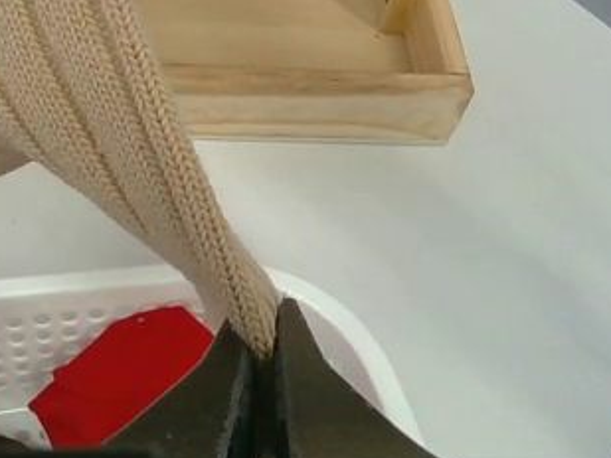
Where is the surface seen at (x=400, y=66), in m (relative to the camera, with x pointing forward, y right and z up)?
(0.542, 0.065, 0.114)

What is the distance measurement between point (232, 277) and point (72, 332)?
0.815 ft

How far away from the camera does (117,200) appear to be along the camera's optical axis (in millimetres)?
121

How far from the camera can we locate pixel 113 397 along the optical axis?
335 mm

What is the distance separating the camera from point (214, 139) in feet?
1.592

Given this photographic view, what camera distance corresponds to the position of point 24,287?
31.8cm

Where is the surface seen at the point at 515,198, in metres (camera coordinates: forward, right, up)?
(0.507, 0.135, 0.020)

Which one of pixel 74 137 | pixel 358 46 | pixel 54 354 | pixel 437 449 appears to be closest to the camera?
pixel 74 137

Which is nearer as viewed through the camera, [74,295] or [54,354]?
[74,295]

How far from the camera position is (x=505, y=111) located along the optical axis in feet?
1.793

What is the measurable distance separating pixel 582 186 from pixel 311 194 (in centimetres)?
18.6

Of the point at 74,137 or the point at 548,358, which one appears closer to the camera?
the point at 74,137

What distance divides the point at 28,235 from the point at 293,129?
0.172 metres

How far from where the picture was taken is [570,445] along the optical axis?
16.67 inches

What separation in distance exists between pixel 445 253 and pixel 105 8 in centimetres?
38.9

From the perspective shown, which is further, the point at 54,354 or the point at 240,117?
the point at 240,117

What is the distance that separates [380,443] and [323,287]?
0.362 m

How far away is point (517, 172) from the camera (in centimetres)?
51.9

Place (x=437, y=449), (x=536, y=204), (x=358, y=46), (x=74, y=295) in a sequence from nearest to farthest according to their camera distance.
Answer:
(x=74, y=295) < (x=437, y=449) < (x=536, y=204) < (x=358, y=46)

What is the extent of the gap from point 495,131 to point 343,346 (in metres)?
0.257

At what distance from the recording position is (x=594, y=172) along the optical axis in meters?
0.532

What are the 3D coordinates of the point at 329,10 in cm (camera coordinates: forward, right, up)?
(56.0, 1.7, 15.8)

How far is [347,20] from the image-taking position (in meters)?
0.558
